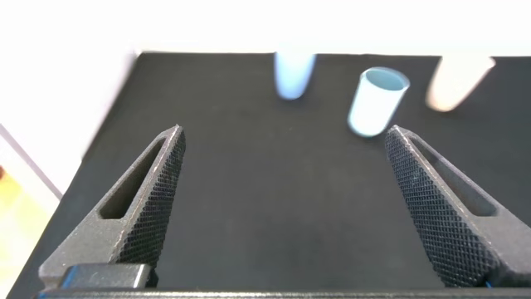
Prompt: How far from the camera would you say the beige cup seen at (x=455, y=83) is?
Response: Depth: 19.1 in.

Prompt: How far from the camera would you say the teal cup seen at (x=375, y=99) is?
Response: Depth: 16.4 in.

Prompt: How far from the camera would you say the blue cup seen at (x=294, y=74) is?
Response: Depth: 19.7 in.

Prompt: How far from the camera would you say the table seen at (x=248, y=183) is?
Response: Depth: 15.5 in.

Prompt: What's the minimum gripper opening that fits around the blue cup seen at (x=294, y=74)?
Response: That'd be about 2.7 in.

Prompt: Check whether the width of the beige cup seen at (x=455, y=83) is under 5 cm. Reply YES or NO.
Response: NO

